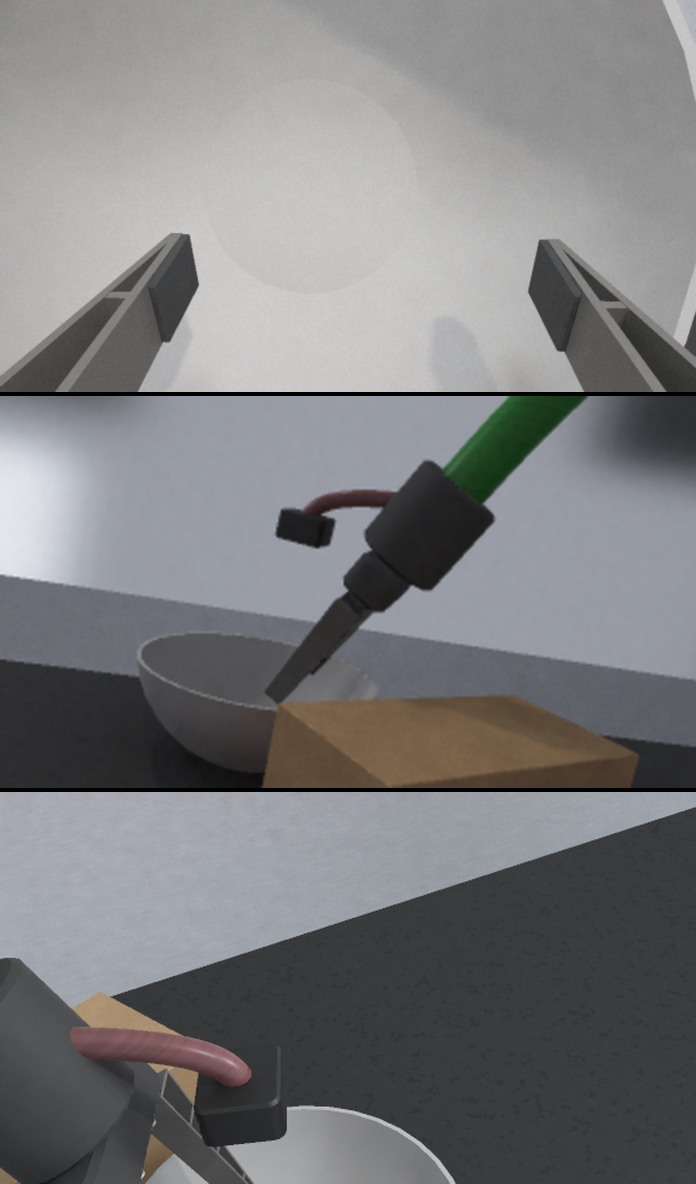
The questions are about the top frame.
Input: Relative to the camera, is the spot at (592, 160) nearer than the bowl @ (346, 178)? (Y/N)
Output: Y
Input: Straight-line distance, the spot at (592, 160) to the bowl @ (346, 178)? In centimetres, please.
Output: Approx. 8.1 centimetres
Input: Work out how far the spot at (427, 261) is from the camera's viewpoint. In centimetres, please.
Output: Approx. 16.7 centimetres
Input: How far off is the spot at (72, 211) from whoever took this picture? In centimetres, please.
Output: Approx. 14.7 centimetres
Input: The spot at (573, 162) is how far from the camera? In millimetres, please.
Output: Approx. 137 millimetres
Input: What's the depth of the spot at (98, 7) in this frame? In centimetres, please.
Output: Approx. 14.0 centimetres
